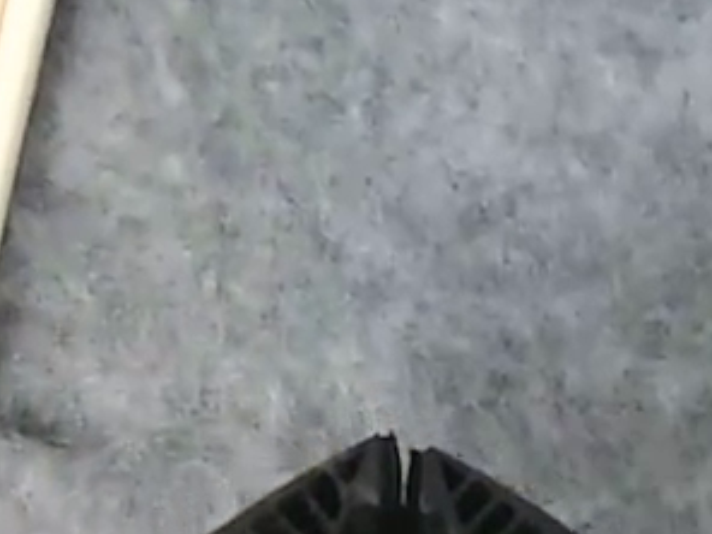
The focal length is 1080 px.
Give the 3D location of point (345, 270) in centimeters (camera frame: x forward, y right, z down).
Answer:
(15.0, -0.1, 0.1)

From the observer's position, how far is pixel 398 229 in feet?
0.488

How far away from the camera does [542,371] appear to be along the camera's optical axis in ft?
0.468

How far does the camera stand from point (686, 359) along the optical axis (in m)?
0.139

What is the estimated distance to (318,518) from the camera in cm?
11.7

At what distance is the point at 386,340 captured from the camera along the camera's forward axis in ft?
0.485

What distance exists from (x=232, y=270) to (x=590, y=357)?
2.00 inches

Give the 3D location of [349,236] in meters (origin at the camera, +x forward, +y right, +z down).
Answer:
(0.150, -0.001, -0.004)

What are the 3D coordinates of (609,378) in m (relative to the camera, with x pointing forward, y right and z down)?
(0.141, 0.034, 0.015)

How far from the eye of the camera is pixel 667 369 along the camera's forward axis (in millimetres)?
139

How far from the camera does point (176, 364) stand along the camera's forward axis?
6.04 inches

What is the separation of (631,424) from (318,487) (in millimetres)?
44

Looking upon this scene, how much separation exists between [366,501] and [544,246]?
0.046 meters

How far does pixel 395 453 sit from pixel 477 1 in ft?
0.206

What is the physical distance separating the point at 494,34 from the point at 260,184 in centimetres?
3.8

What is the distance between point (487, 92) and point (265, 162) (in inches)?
1.27

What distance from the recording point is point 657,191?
0.142m

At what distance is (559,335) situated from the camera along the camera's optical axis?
5.62 inches
